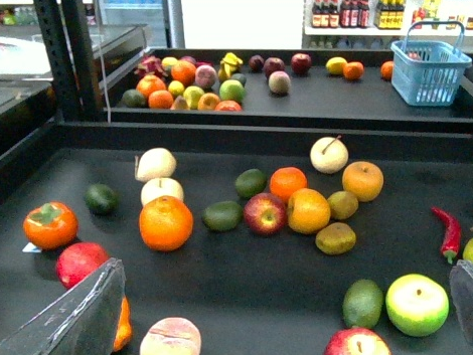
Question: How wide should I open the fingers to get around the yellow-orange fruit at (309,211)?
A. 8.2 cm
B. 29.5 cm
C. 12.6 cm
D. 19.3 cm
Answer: A.

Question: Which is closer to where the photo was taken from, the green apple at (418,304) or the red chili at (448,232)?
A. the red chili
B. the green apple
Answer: B.

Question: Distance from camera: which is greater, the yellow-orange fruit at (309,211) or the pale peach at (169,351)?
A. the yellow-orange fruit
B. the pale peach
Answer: A.

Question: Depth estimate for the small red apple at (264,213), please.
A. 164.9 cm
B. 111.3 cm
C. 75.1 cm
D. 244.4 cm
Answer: C.

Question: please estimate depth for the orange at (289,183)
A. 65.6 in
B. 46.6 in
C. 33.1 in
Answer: C.

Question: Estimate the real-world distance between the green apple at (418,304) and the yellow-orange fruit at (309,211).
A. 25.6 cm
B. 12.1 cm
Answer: A.

